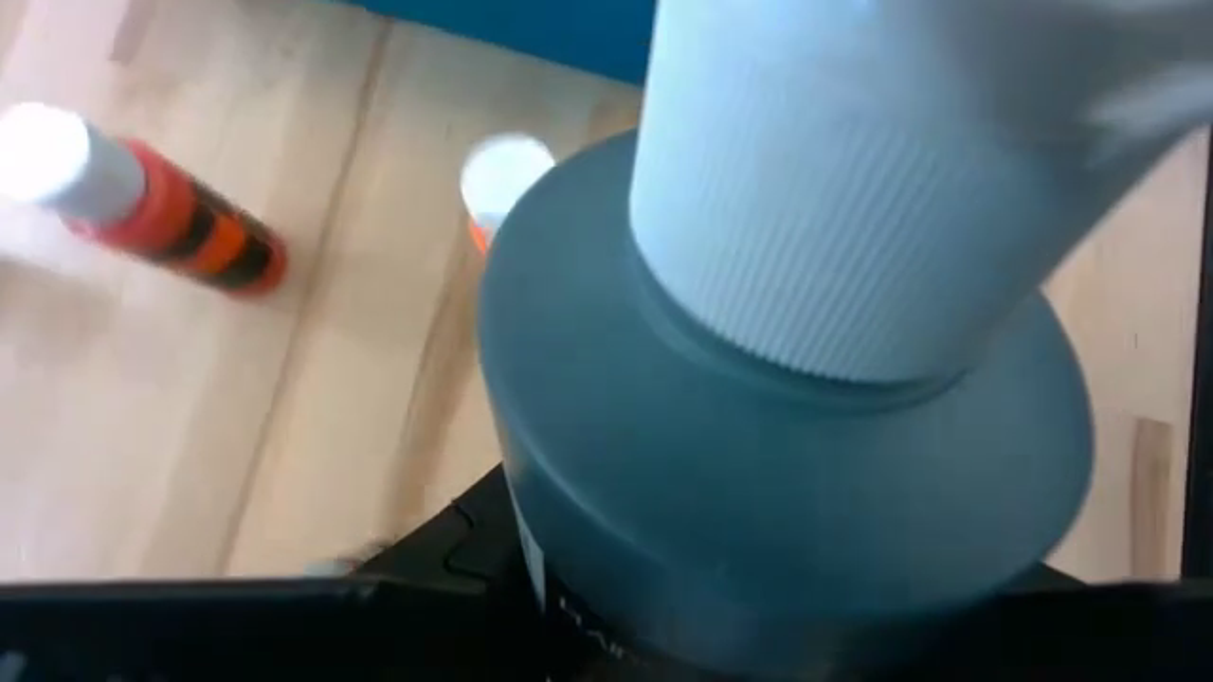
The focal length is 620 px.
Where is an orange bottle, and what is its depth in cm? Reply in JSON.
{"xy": [127, 199], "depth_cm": 17.8}
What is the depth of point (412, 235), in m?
0.263
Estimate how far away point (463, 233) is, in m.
0.264
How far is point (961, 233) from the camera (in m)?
0.043
